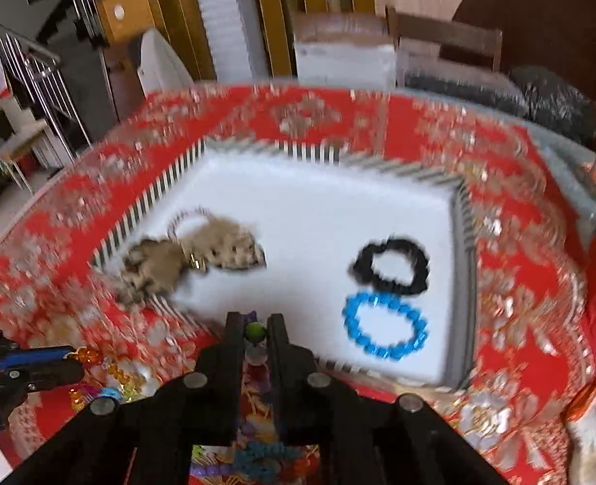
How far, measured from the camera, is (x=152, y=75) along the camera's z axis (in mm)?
980

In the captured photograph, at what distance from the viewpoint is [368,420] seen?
6.5 centimetres

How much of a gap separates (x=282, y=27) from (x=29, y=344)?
3.916 ft

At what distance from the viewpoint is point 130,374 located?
0.645 ft

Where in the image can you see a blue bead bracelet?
(386, 333)

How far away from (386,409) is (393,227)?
0.23 metres

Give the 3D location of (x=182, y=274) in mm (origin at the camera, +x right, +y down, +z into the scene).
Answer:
(-107, 30, 261)

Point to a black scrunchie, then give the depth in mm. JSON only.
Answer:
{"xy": [390, 265], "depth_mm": 258}

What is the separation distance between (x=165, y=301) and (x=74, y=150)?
2495 millimetres

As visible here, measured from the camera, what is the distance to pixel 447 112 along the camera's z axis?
476mm

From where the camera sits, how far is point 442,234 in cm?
27.8

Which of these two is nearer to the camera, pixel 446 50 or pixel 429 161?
pixel 429 161

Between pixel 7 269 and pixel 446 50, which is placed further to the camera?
pixel 446 50

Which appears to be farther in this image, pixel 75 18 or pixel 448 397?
pixel 75 18

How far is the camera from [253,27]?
1.01 meters

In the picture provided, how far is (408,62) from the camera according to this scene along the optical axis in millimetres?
604

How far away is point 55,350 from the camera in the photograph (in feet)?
0.45

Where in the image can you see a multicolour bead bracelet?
(255, 329)

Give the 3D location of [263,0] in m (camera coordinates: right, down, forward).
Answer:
(-0.086, -0.903, 0.845)

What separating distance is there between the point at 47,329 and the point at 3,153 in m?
2.81
